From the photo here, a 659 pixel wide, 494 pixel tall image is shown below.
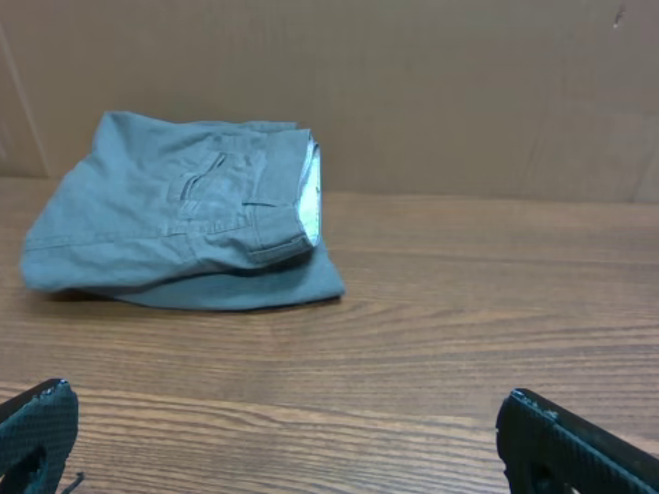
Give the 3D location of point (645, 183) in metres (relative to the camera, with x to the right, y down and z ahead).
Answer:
(0.405, -0.082, 0.605)

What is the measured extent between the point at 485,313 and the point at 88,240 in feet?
1.121

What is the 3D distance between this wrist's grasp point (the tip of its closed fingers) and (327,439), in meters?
0.203

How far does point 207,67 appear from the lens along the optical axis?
54.1cm

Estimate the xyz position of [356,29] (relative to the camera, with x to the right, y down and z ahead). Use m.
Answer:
(0.030, -0.250, 0.515)

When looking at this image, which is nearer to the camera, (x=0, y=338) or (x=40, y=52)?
(x=0, y=338)

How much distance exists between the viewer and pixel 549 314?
1.309 ft

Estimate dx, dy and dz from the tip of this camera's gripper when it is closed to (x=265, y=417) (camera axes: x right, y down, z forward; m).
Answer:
(-0.033, 0.078, 0.195)

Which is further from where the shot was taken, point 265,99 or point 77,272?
point 265,99

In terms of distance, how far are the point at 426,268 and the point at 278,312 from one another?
6.38 inches

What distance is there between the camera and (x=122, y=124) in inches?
19.77

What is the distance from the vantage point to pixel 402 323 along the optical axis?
38.1cm

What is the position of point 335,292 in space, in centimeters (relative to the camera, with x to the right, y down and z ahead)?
(0.5, 4.0, 39.2)

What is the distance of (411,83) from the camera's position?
545 millimetres

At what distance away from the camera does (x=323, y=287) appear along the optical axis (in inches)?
15.33

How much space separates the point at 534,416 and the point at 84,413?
0.957 feet

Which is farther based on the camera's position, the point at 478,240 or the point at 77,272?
the point at 478,240

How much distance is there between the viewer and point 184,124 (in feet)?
1.721

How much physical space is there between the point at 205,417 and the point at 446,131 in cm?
44.9

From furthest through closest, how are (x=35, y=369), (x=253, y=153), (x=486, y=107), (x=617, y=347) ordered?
1. (x=486, y=107)
2. (x=253, y=153)
3. (x=617, y=347)
4. (x=35, y=369)

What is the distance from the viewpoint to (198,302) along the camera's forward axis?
0.371 meters

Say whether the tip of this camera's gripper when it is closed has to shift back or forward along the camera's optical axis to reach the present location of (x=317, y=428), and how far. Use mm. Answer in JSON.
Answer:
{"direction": "forward", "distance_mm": 190}

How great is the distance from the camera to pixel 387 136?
581mm

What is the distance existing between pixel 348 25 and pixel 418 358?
1.249 ft

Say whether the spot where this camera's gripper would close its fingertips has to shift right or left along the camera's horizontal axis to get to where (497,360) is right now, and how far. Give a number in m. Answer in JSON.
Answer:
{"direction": "right", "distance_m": 0.136}

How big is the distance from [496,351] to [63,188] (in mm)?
401

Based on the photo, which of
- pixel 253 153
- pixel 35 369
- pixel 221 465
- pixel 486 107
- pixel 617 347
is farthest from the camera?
pixel 486 107
